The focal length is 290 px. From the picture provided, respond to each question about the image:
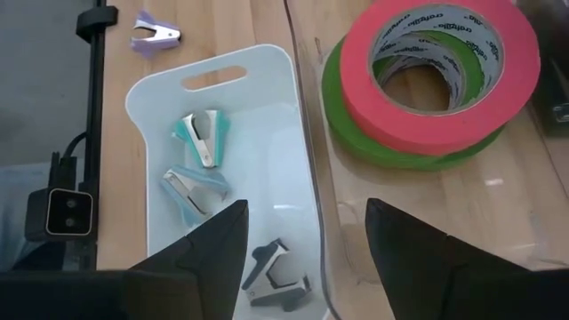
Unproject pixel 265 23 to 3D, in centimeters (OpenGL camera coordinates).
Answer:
(-1.8, 15.3, -31.7)

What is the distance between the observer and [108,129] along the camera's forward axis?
1.077 ft

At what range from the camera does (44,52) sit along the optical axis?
1.51m

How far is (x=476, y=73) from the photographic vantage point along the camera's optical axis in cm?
19.9

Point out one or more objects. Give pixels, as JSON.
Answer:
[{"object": "white tray", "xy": [222, 75]}]

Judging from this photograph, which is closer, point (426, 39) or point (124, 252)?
point (426, 39)

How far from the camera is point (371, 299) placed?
0.738 ft

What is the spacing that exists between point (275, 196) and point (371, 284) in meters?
0.11

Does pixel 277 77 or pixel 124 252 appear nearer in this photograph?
pixel 277 77

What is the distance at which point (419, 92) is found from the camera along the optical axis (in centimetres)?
25.8

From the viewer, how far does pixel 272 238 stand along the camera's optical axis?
0.829 feet

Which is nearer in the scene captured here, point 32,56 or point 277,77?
point 277,77

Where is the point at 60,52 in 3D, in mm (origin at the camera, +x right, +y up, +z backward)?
(-1158, 576, -1487)

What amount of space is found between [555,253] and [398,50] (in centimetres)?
19.0

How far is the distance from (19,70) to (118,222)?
1823 mm

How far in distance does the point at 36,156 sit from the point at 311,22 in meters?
1.57

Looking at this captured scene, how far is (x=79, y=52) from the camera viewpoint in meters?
1.45

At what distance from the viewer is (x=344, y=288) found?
0.23m
